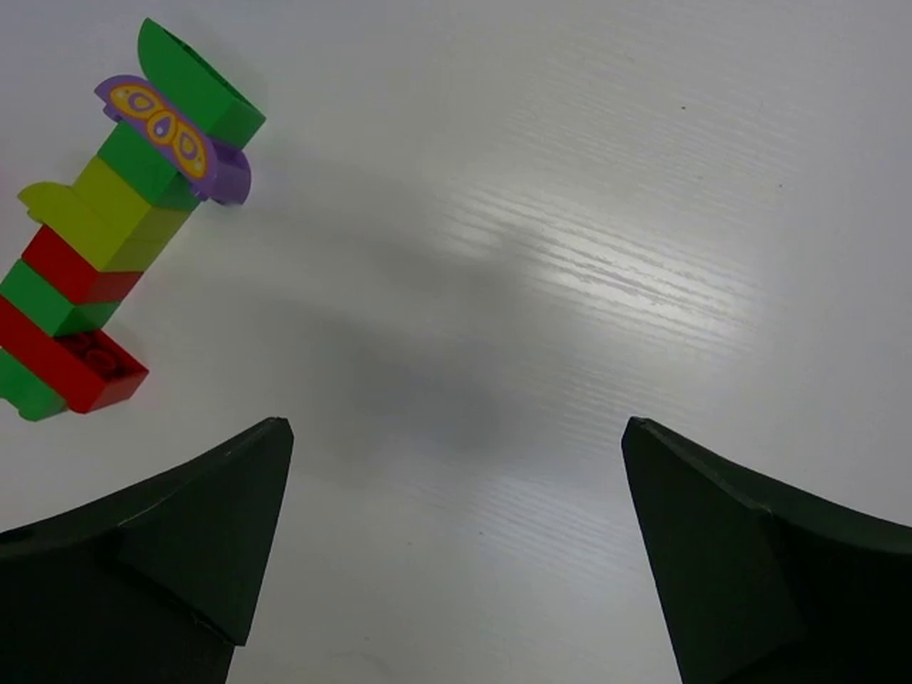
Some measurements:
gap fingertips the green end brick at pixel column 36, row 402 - 22.0cm
